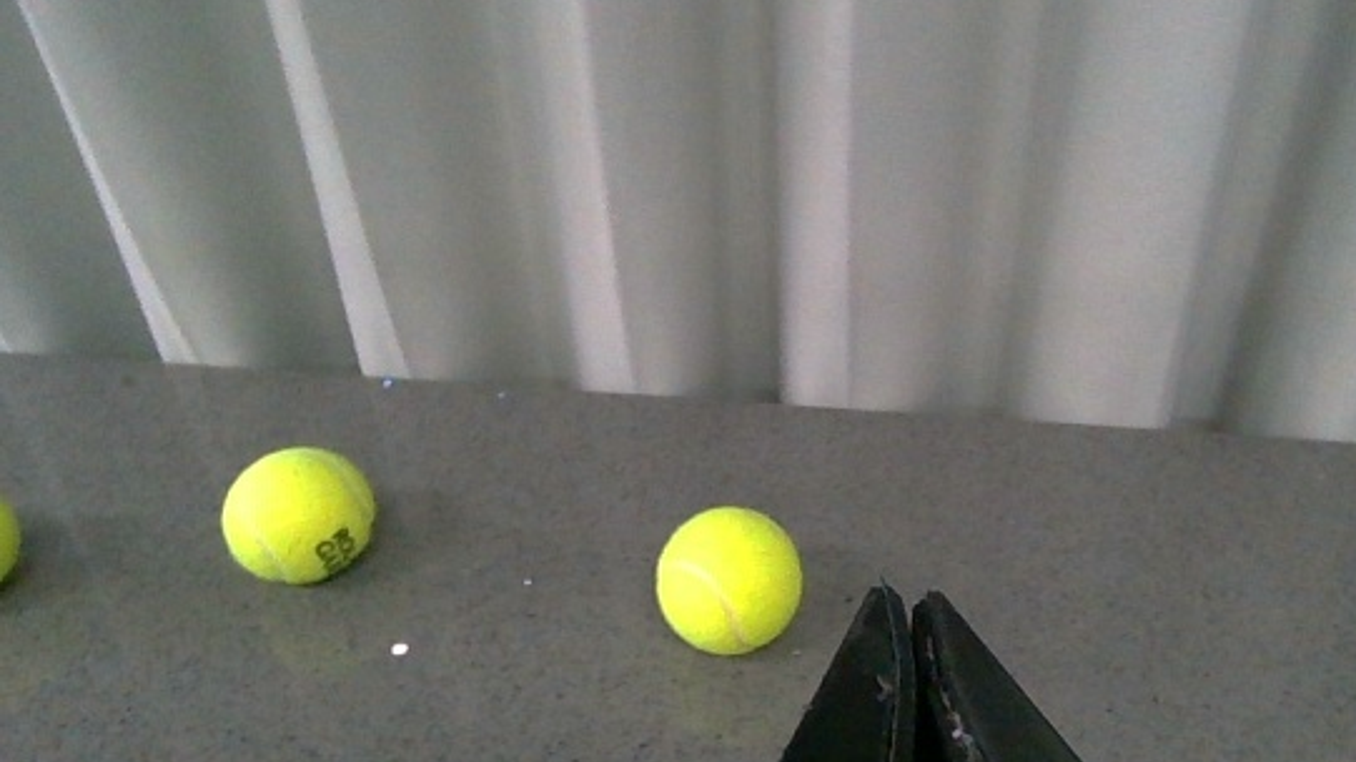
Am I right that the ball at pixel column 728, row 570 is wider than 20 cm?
no
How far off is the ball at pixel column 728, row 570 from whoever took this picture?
approximately 45.3 cm
